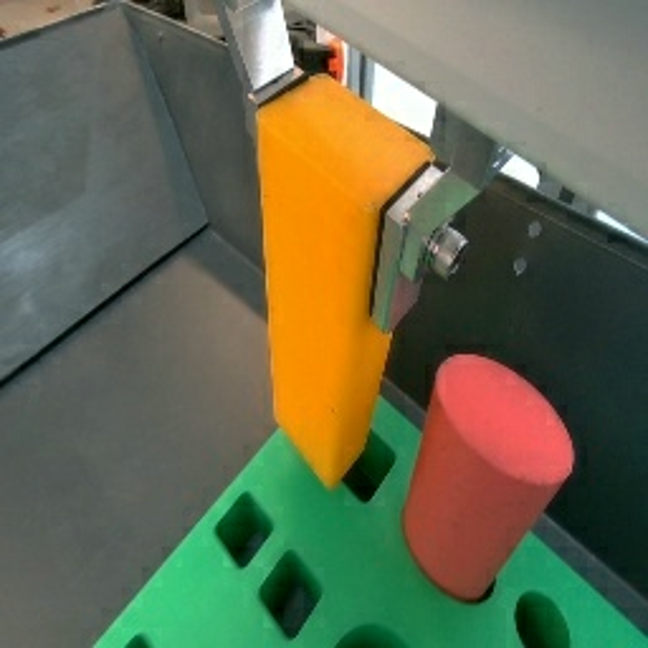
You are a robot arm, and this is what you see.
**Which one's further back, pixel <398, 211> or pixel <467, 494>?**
pixel <467, 494>

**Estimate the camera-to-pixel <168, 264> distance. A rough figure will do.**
43cm

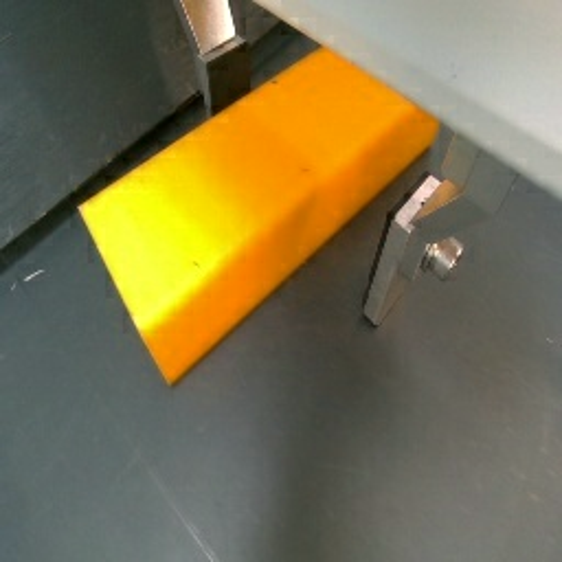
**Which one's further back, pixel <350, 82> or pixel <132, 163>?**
pixel <132, 163>

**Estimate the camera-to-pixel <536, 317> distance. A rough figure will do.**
13cm

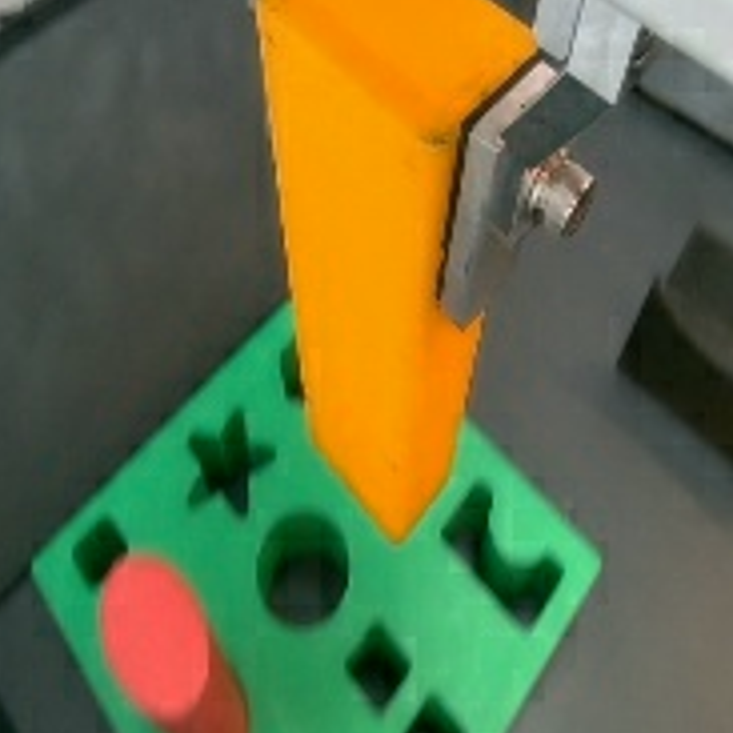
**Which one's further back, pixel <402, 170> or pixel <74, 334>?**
pixel <74, 334>

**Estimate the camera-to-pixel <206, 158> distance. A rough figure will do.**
44cm

